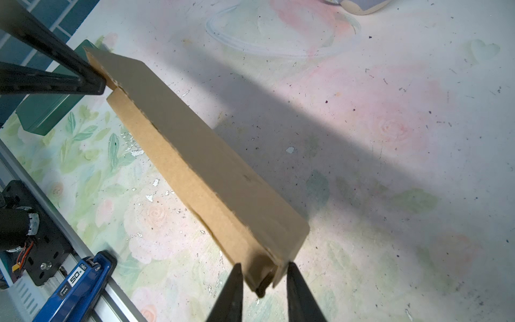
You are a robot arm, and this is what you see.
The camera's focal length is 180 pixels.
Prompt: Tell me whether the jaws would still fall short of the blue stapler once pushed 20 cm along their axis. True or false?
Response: False.

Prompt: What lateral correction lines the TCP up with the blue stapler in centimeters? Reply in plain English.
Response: Maybe 25.8 cm to the left.

